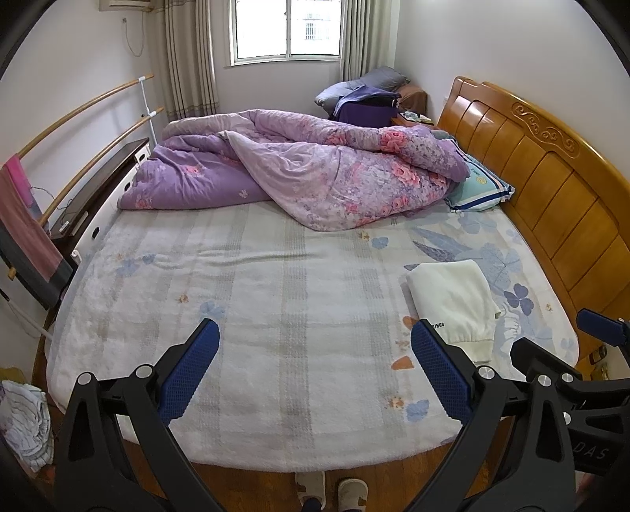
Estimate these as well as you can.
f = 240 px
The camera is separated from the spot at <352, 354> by 56.6 centimetres.
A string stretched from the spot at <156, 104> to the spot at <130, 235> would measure 287.5 centimetres.
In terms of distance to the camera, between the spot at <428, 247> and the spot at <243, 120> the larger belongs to the spot at <243, 120>.
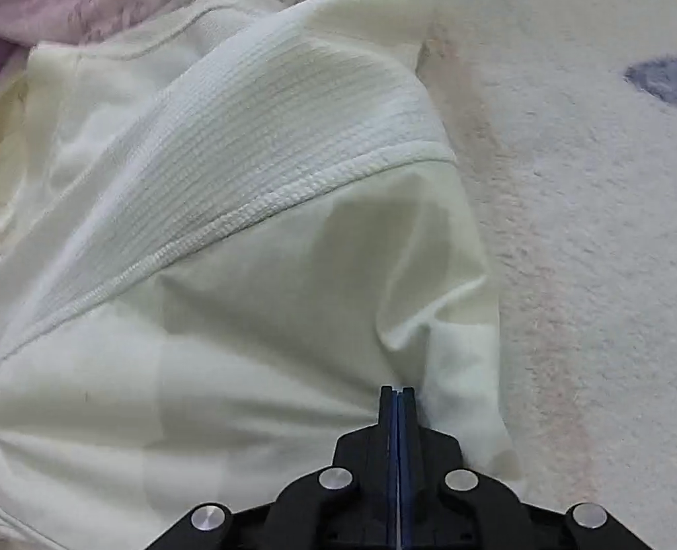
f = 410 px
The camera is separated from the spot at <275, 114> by 12.5 centimetres.
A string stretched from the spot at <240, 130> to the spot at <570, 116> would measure 14.0 centimetres.
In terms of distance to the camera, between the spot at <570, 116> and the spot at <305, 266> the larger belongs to the spot at <570, 116>.
